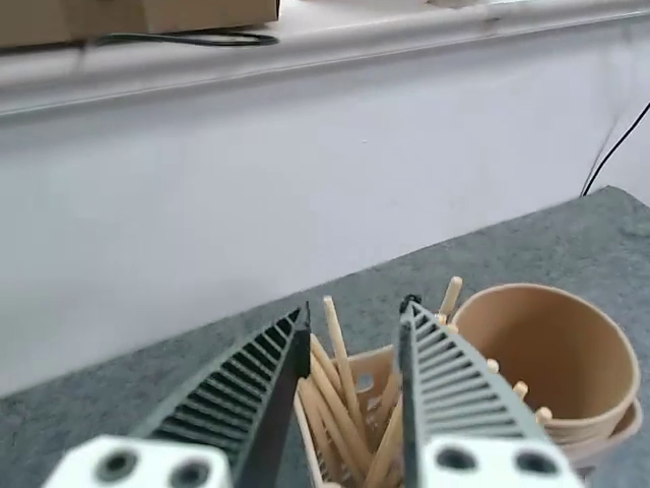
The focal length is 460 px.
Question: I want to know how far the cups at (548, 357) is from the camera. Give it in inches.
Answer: 9.2 in

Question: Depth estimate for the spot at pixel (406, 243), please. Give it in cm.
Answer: 51.7 cm

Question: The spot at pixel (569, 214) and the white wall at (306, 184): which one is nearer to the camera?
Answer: the white wall at (306, 184)

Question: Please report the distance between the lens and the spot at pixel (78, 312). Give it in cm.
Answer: 38.4 cm

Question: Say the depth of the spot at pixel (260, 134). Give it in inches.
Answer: 14.2 in

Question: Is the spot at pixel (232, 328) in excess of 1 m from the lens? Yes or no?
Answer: no

